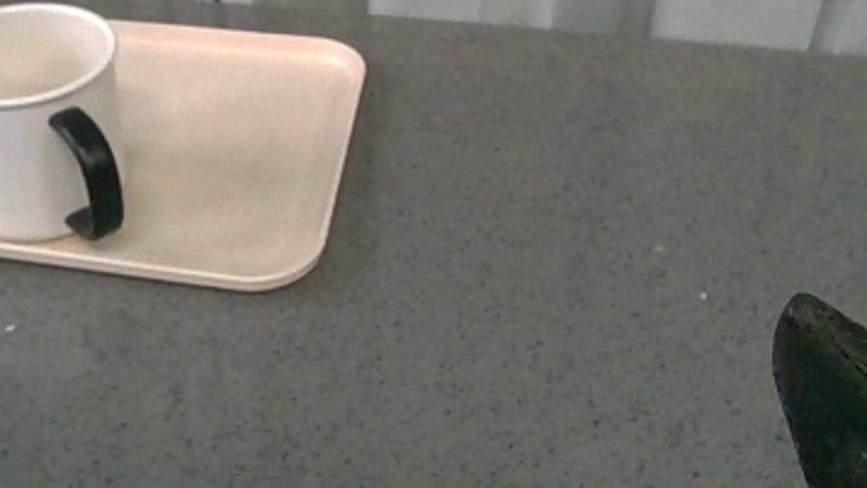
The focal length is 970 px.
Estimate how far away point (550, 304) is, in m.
0.441
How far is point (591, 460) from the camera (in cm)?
37.0
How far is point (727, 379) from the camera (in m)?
0.402
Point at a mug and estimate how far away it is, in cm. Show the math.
Location: (35, 66)
Endpoints: (11, 7), (24, 239)
Size in the image = √((24 − 11)² + (239 − 7)²) = 232 px
True size ≈ 11.9 cm
Distance from the camera = focal length × true size / size in the image = 970 × 11.9 / 232 = 49.8 cm
